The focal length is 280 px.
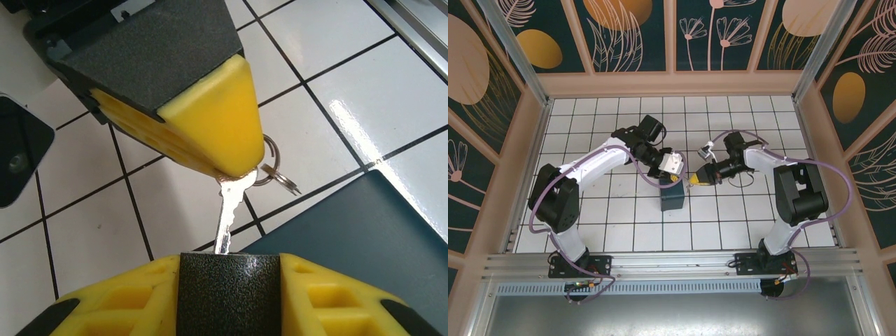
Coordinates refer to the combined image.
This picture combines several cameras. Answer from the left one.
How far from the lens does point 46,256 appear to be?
0.900ft

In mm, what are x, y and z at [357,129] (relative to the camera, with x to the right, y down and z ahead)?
(118, -36, 242)

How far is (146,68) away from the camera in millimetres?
84

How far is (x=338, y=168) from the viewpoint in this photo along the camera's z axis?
235 mm

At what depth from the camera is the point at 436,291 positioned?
0.622 ft

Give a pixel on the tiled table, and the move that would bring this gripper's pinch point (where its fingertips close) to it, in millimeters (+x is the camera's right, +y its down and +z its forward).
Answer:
(350, 84), offset (118, -114, 163)

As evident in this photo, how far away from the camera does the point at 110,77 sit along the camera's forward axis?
3.25 inches

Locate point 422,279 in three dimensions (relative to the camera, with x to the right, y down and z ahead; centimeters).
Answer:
(14.0, 7.7, 19.1)

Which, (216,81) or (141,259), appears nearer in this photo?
(216,81)

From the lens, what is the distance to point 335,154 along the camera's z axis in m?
0.239

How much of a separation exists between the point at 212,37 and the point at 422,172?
213mm

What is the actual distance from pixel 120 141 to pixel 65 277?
0.143m

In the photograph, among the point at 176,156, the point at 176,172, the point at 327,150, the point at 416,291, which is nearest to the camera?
the point at 176,156

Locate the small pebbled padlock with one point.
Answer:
[227,287]

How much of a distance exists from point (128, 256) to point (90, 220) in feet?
0.187

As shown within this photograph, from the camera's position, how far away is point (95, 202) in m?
0.280

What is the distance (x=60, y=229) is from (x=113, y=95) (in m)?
0.250

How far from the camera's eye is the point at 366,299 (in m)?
0.065

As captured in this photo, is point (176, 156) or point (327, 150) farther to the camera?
point (327, 150)

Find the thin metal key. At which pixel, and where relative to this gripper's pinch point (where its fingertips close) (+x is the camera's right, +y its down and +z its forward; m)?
(226, 210), offset (0.000, -0.020, 0.006)

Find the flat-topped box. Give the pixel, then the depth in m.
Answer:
[364, 238], 0.204 m
